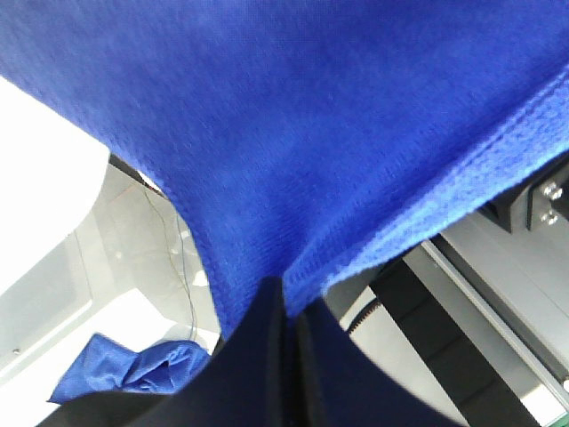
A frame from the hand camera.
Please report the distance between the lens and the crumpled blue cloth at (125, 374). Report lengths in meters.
It's 0.713 meters away.

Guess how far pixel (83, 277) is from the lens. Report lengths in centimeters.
I'd estimate 69.9 centimeters.

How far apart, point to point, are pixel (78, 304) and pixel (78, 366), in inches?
Around 4.5 inches, point to point.

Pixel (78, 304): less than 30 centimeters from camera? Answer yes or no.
no

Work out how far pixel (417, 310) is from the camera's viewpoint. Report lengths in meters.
About 0.335 meters.

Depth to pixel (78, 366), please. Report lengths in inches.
It's about 28.0 inches away.

